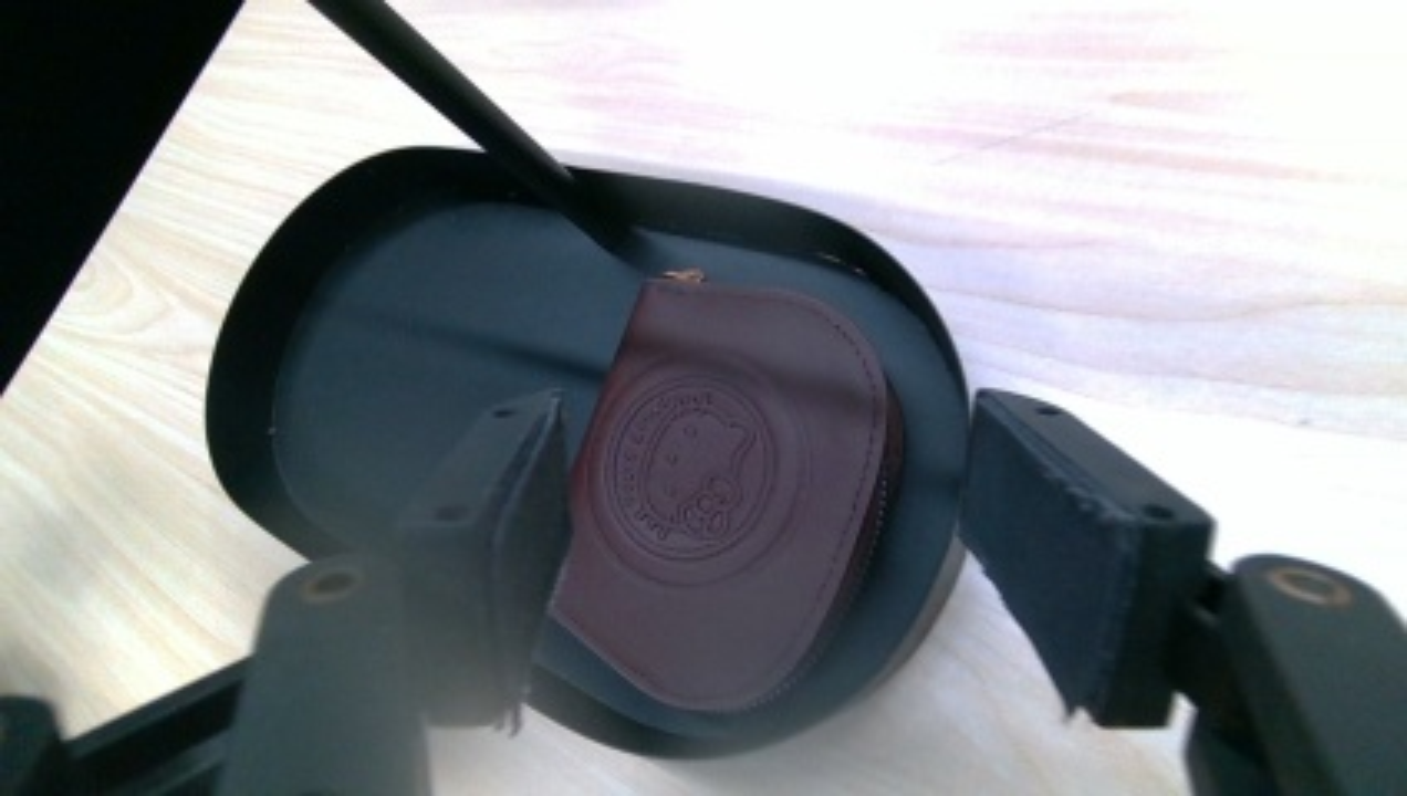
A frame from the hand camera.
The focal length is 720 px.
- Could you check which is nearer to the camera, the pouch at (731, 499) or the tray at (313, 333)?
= pouch
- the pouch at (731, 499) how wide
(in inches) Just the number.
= 3
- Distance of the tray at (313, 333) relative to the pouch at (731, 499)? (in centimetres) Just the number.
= 23
